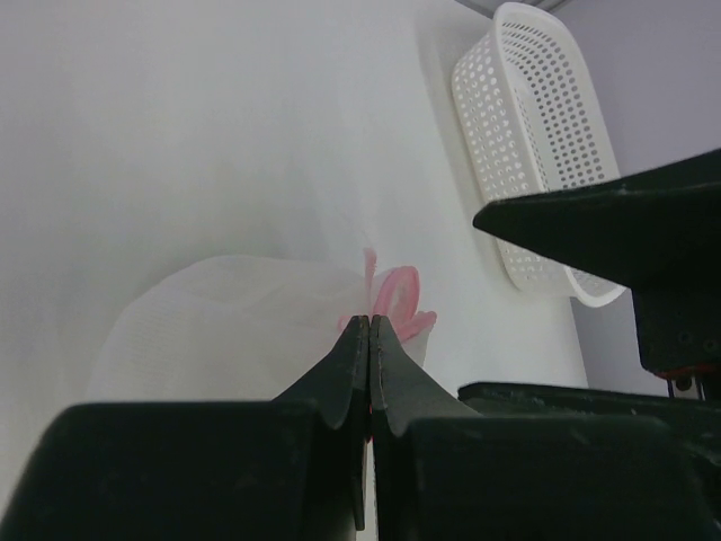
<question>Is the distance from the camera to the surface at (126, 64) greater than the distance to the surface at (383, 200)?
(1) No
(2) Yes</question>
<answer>1</answer>
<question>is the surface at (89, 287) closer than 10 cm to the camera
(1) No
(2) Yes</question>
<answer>1</answer>
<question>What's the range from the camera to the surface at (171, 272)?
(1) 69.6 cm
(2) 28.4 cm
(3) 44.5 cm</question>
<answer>2</answer>
